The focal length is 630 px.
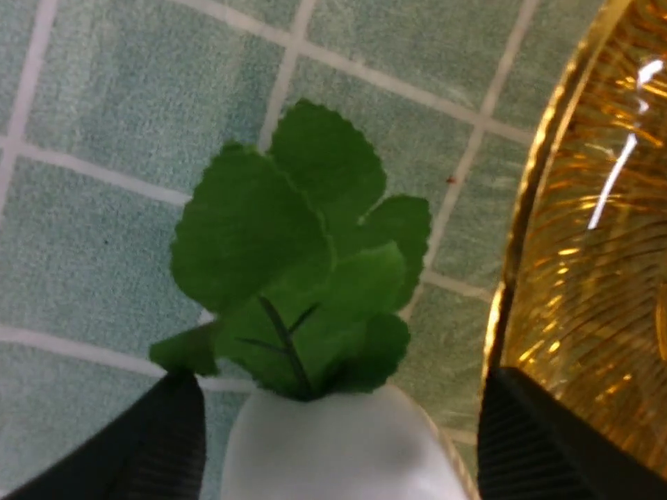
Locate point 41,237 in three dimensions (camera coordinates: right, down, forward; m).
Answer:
(-0.062, -0.003, 0.135)

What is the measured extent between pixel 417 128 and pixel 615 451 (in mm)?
88

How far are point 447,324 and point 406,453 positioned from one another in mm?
53

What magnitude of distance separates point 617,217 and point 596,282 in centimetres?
1.8

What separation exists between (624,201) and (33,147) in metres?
0.14

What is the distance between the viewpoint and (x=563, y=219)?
0.527ft

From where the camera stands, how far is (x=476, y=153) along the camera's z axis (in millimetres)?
155

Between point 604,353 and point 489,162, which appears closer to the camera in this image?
point 489,162

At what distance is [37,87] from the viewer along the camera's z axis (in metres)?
0.13

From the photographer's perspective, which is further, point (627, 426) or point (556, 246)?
point (627, 426)

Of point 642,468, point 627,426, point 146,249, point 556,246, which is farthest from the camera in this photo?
point 627,426

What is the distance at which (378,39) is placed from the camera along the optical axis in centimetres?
14.2

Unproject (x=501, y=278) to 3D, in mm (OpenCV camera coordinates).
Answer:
(44, 8, 163)

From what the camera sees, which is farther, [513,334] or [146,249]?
[513,334]

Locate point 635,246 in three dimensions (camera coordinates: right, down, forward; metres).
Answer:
(0.082, -0.001, 0.171)

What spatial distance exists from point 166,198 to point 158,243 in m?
0.01

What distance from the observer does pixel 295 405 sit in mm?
125

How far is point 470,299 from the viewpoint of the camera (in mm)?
166

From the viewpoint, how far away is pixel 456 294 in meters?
0.16

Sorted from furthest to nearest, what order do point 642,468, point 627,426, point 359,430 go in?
point 627,426
point 359,430
point 642,468

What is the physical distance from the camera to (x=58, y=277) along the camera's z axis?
0.453 ft

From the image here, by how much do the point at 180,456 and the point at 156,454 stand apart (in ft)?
0.04

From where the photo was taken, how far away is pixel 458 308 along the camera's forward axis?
16.6 centimetres
